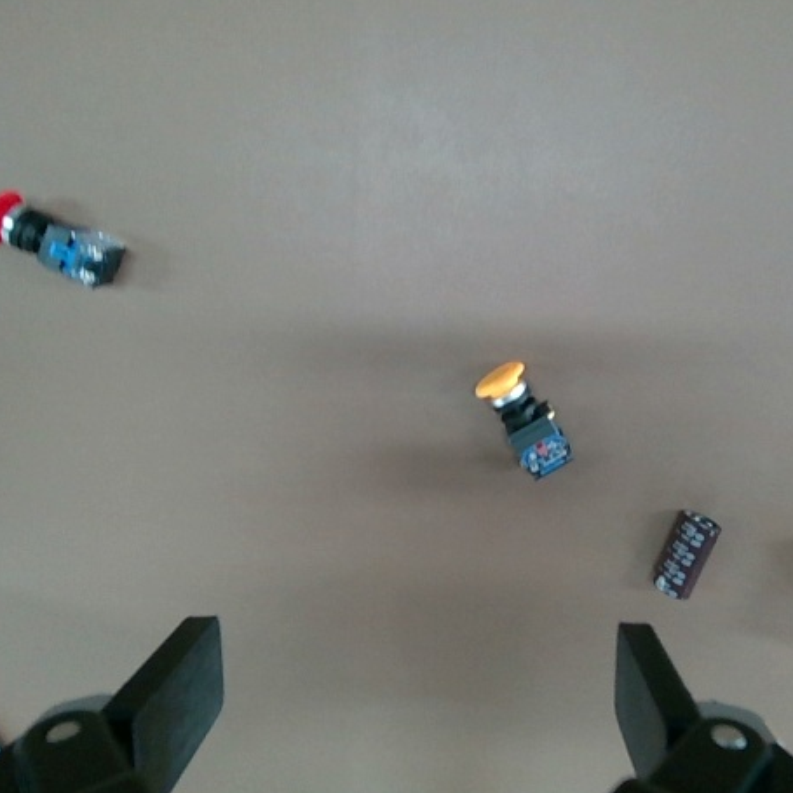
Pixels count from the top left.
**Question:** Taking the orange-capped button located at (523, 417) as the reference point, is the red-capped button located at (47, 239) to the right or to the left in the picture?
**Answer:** left

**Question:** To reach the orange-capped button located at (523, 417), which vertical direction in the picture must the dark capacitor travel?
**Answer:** up

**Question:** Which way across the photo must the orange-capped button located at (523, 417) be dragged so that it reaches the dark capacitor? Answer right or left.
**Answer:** right

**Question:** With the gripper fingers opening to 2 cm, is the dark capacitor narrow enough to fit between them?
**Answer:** no

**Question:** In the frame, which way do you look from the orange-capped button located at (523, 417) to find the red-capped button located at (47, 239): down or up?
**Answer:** up

